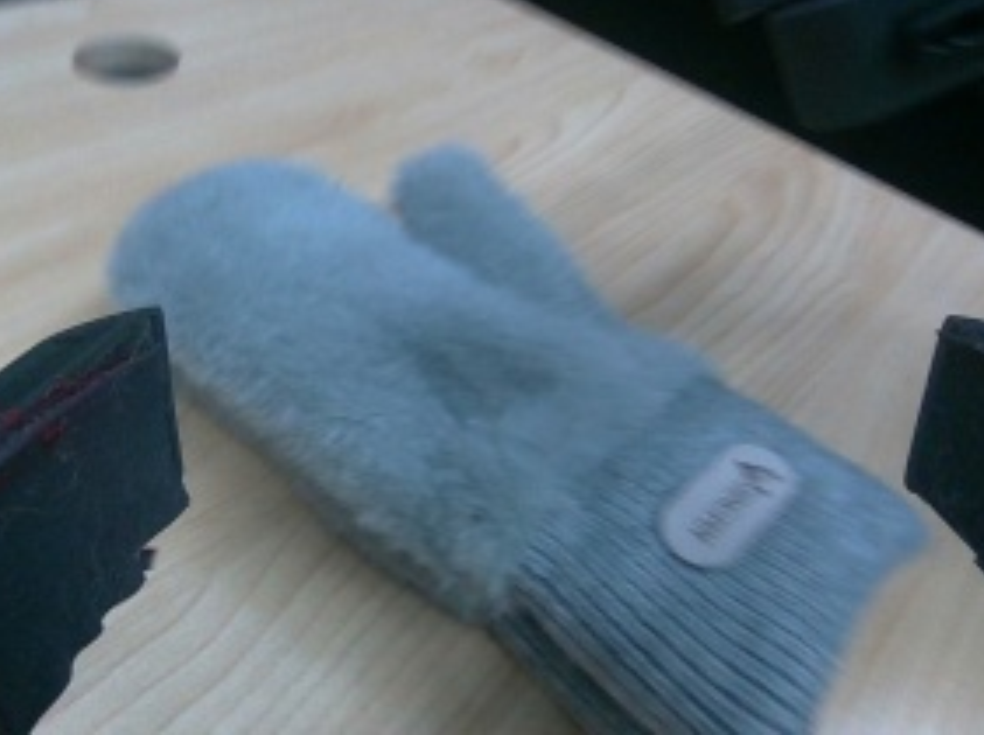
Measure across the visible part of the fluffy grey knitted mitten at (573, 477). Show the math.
True size ≈ 19.6 cm
Endpoints: (199, 175), (826, 681)
Apparent size = √((826 − 199)² + (681 − 175)²) = 806 px
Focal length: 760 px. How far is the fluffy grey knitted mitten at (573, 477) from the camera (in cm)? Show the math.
Distance from the camera = focal length × true size ÷ apparent size = 760 × 19.6 ÷ 806 = 18.5 cm
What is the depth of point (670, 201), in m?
0.362
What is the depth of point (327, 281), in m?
0.199
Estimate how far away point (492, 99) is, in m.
0.410
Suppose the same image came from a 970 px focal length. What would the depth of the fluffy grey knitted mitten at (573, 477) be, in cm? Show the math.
Distance from the camera = focal length × true size ÷ apparent size = 970 × 19.6 ÷ 806 = 23.6 cm
